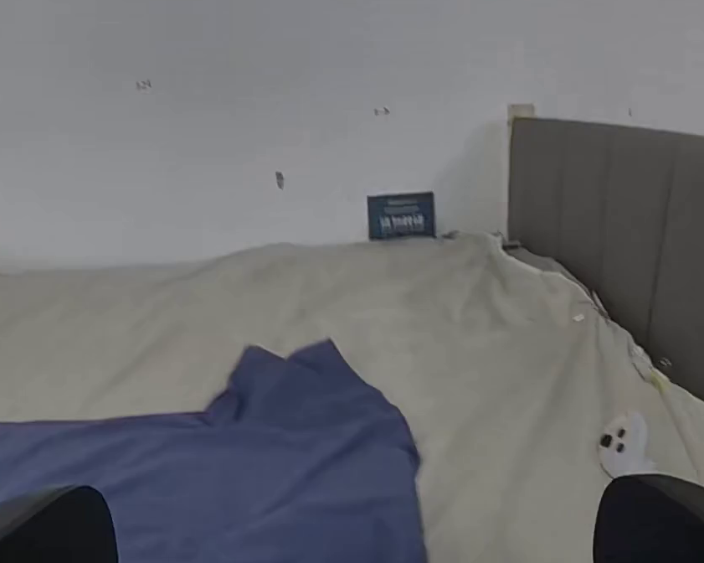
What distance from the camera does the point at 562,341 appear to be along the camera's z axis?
61.7 cm

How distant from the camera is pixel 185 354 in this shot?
2.266 feet

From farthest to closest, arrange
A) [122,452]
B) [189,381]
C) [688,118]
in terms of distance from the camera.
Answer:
[688,118] → [189,381] → [122,452]

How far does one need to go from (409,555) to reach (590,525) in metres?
0.162

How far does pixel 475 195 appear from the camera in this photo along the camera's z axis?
1.239m

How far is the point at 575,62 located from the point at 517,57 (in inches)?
6.95

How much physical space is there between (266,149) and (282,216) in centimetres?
17.9

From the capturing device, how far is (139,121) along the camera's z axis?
43.87 inches

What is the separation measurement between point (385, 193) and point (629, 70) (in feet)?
2.647

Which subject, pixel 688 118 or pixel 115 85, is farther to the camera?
pixel 688 118

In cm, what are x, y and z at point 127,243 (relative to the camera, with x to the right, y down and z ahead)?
(-62.1, -10.0, 122.3)

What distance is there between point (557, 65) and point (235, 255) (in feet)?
3.257

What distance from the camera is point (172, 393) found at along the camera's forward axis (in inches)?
23.52

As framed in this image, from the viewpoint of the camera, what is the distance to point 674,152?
0.490 meters

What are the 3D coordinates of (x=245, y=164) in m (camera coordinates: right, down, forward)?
(-0.274, -0.297, 1.177)

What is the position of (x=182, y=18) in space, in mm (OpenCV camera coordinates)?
(-432, -657, 1032)

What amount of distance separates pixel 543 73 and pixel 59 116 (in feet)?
4.337

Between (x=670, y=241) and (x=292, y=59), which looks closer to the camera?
(x=670, y=241)

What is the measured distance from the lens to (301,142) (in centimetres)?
116.7

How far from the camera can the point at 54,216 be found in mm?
1183

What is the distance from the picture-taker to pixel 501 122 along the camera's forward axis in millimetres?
1173

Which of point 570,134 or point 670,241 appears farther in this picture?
point 570,134

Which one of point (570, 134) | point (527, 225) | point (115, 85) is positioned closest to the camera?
point (570, 134)
